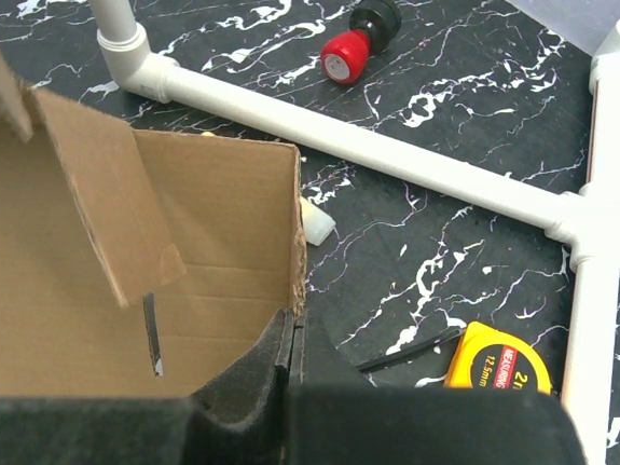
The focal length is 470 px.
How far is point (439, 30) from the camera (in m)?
0.432
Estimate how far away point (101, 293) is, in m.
0.186
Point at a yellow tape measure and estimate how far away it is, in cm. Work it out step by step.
Pixel: (496, 361)
Opposite edges: (455, 354), (541, 360)
Apparent size = sqrt((541 - 455)**2 + (360 - 354)**2) = 86 px
Real size ~ 5.1 cm
Depth = focal length * real size / apparent size = 470 * 5.1 / 86 = 27.9 cm
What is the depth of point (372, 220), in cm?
33.5
